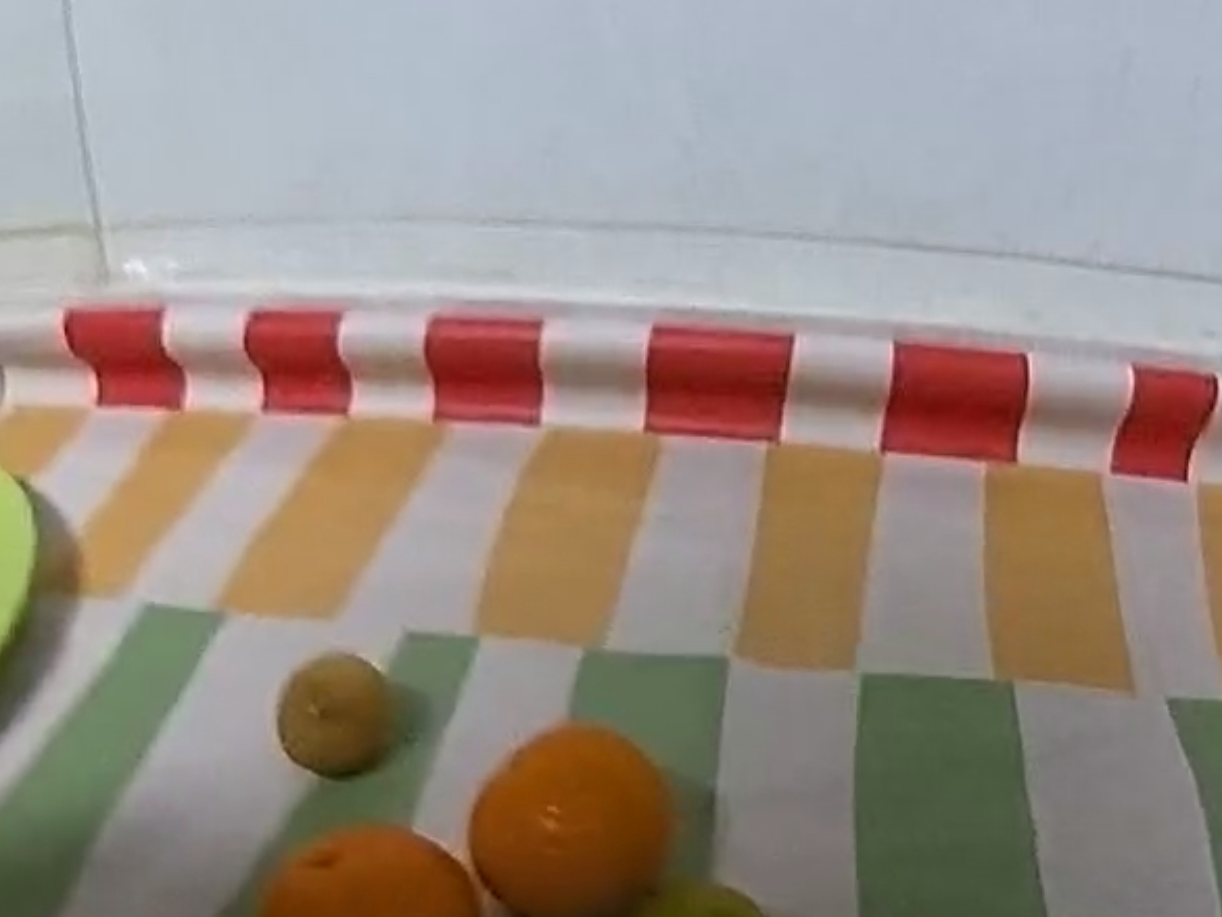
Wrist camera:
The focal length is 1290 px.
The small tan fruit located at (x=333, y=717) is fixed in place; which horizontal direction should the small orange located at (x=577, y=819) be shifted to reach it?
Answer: left
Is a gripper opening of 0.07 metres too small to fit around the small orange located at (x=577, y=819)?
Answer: nope
